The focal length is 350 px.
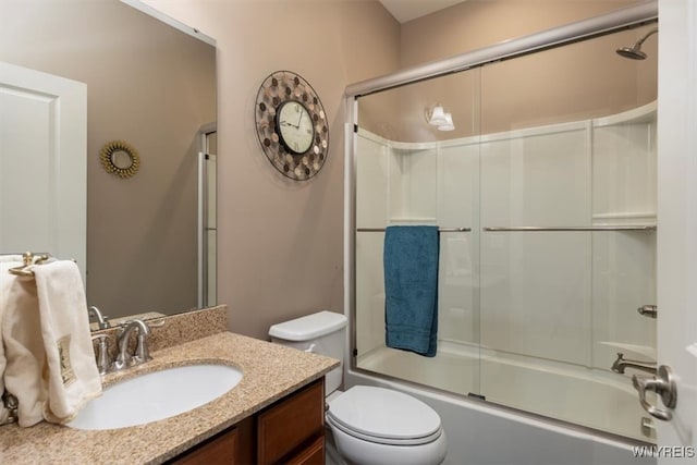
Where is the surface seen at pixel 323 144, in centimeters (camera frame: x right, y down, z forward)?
(-14, -49, 192)

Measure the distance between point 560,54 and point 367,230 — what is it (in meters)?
1.44

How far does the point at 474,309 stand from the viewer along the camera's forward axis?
87.3 inches

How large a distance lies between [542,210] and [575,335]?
2.48ft

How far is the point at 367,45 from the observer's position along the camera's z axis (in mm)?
2330

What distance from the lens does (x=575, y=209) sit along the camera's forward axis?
6.63 feet

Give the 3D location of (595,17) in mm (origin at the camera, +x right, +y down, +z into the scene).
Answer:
(1039, -904, 1458)

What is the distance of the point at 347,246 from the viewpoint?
83.7 inches

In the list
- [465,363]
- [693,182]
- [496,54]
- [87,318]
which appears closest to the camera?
[693,182]

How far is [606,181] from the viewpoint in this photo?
6.20 ft

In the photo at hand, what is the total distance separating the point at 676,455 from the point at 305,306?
4.75 ft

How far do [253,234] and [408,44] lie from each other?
2.10 m

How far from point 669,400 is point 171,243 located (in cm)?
139

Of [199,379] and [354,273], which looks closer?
[199,379]

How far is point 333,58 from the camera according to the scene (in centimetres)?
201

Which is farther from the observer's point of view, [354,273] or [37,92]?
[354,273]

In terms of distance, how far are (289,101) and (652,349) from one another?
2.19 metres

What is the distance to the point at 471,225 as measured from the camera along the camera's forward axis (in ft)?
7.06

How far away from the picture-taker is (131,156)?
3.74 feet

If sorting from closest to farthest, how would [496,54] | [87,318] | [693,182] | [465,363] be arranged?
[693,182], [87,318], [496,54], [465,363]

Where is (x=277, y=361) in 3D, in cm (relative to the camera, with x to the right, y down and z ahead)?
(-21, 39, 104)

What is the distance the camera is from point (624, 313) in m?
1.87
